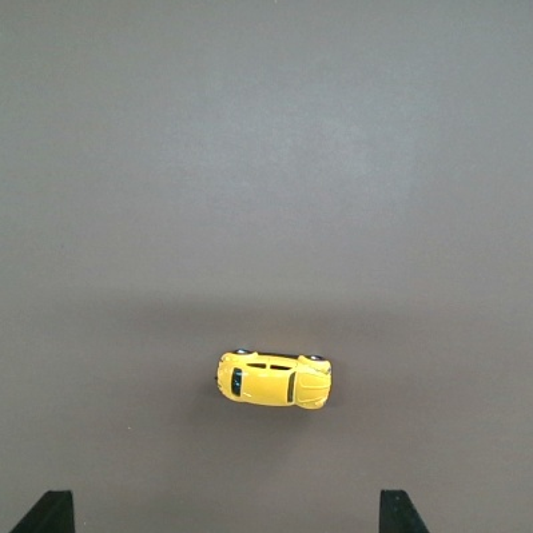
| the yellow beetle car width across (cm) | 4.8 |
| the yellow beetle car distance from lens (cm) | 46.1 |
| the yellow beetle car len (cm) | 10.5 |
